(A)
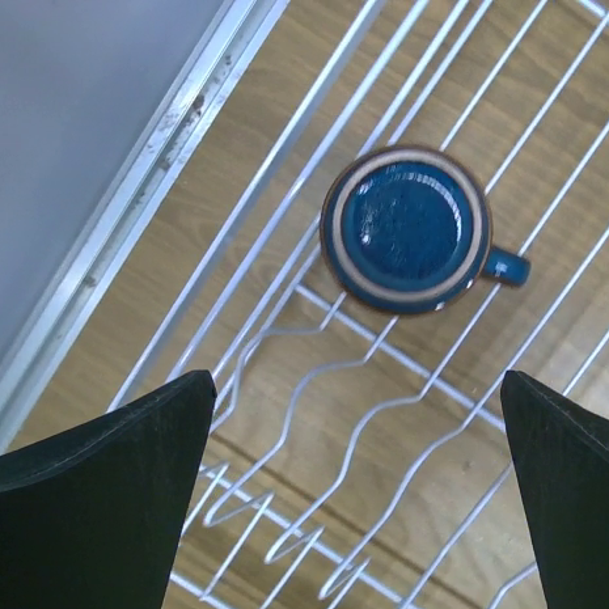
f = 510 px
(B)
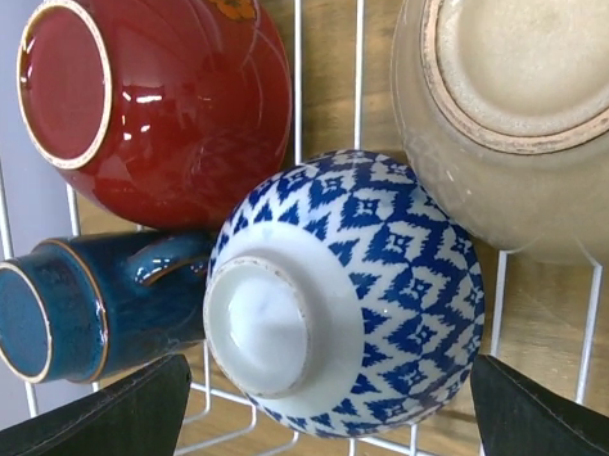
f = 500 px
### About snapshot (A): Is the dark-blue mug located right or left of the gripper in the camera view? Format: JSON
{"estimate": "right"}

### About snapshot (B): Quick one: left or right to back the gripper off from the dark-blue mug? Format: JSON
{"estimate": "right"}

